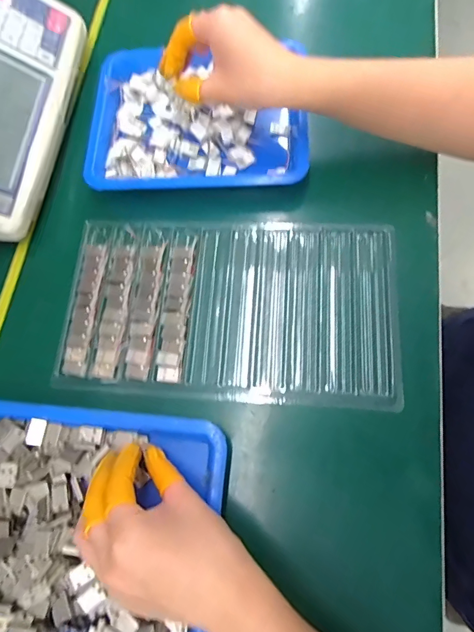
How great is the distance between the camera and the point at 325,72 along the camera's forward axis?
1.047 feet

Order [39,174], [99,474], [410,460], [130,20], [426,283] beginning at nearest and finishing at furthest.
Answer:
[99,474]
[410,460]
[426,283]
[39,174]
[130,20]

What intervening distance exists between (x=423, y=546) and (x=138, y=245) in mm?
341

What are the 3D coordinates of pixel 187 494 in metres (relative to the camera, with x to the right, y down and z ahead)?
(-0.033, 0.119, 0.263)

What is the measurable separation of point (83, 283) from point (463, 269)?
1.075m

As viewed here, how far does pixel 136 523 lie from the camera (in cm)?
23.1

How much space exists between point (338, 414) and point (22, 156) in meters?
0.380

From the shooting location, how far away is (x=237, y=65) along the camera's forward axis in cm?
32.3

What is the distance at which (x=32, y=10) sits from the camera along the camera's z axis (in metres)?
0.414

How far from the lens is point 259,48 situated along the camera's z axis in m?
0.320

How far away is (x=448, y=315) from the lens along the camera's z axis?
0.510m

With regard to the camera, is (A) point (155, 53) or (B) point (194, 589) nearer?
(B) point (194, 589)

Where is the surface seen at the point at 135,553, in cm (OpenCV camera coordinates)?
(-5.7, 13.4, 22.2)

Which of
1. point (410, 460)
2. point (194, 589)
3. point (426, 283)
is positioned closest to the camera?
point (194, 589)

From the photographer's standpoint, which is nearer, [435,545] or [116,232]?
[435,545]

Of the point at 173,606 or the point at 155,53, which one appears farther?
the point at 155,53

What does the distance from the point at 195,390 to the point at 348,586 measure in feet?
0.604

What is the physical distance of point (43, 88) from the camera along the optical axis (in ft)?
1.320

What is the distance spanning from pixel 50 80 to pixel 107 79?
5.6cm

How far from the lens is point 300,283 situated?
13.98 inches

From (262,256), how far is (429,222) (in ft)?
0.510

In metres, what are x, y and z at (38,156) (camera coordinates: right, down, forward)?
(-0.199, -0.160, 0.395)

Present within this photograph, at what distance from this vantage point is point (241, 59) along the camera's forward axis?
0.321 metres
